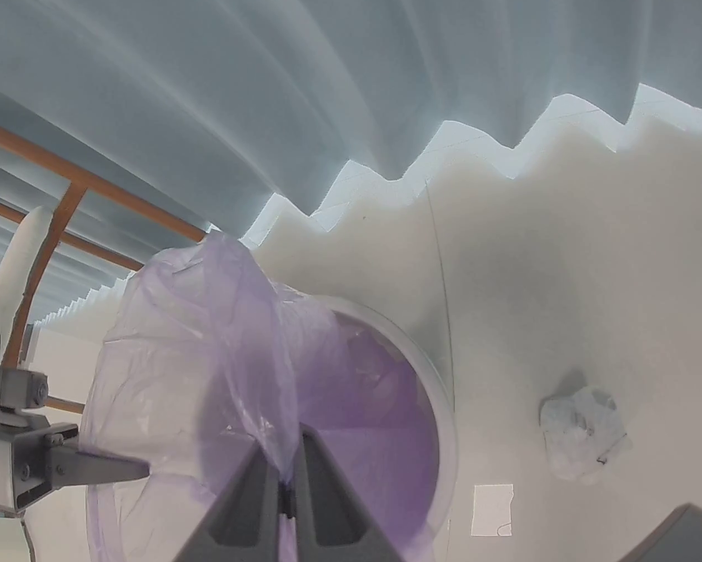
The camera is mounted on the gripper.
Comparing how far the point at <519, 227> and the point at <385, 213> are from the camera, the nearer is the point at <519, 227>.
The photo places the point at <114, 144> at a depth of 33 cm.
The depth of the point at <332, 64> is 29 cm.
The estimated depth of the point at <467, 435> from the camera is 33 cm.
